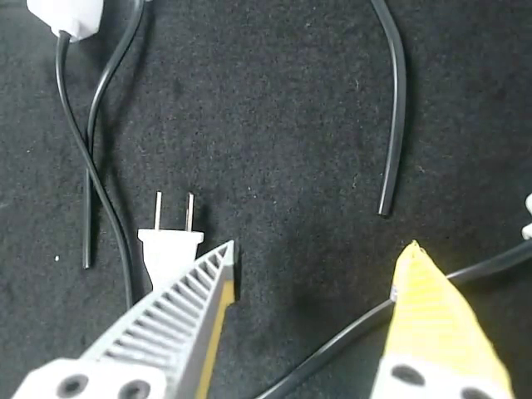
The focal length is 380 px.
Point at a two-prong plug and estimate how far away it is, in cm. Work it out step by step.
Position in the image: (170, 243)
Edge pixels: (142, 244), (192, 231)
Span in pixels = √((192 − 142)² + (244 − 231)²) = 52 px
Real span ≈ 1.9 cm
Depth = focal length × real span / span in pixels = 380 × 1.9 / 52 = 13.9 cm
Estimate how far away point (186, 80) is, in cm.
17.3
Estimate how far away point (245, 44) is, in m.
0.17
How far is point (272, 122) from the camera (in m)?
0.16
